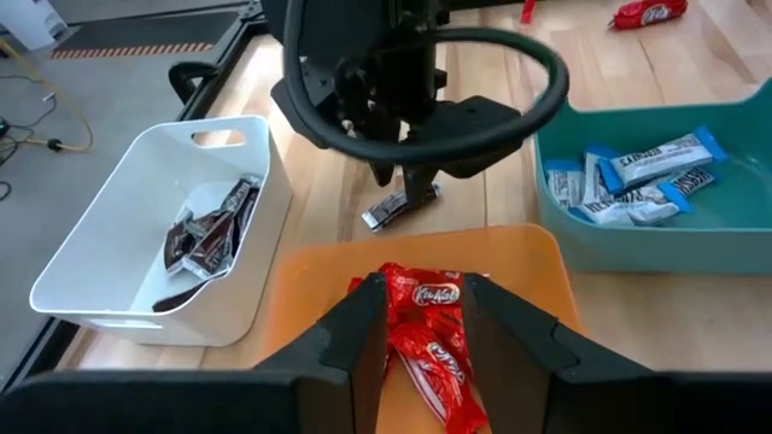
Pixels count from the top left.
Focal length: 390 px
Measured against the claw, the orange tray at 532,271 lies right.
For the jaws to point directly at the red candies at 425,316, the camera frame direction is down.
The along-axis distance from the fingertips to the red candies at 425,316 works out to 0.14 meters.
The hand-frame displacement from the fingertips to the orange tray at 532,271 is 0.09 meters to the right, 0.07 meters down and 0.15 meters forward.
